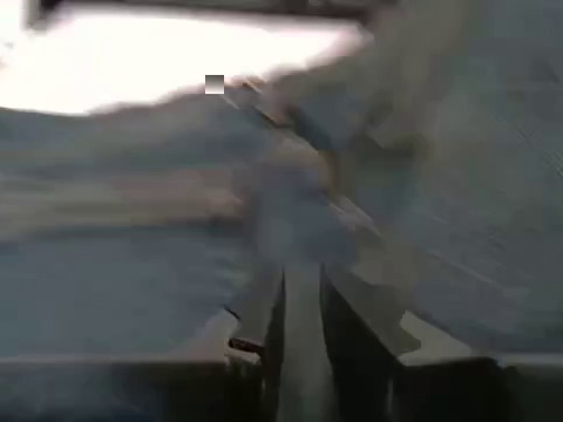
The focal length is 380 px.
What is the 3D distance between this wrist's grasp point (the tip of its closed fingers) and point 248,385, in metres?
0.07

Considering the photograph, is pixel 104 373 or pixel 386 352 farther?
pixel 386 352

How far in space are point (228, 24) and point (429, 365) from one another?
1.276ft

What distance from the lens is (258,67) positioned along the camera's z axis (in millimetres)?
319

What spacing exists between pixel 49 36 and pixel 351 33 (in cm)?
28.2

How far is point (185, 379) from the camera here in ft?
0.11

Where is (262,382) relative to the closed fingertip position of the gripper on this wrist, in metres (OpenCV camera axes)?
(-0.008, 0.006, -0.056)

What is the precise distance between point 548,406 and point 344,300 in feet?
0.15

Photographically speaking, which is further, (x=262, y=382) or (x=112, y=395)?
(x=262, y=382)

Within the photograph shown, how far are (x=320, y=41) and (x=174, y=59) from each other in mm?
137

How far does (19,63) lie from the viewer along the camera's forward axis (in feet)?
0.99

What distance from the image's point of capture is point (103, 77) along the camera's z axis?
293mm

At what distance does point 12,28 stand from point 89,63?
0.237 feet

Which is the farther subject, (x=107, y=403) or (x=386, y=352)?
(x=386, y=352)

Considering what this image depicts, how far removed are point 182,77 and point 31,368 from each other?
0.30 metres

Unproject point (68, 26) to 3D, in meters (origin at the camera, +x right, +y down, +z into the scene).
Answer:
(-0.205, -0.178, 0.353)

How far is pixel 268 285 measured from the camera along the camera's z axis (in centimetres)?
8.8

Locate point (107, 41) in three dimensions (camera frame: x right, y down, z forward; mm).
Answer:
(-159, -154, 338)

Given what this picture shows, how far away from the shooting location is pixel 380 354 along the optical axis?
0.206ft

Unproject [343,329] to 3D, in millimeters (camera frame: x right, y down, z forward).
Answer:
(13, 25, 82)

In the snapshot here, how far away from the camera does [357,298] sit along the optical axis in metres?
0.08

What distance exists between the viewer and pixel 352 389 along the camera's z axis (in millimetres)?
79

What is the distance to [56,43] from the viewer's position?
328mm
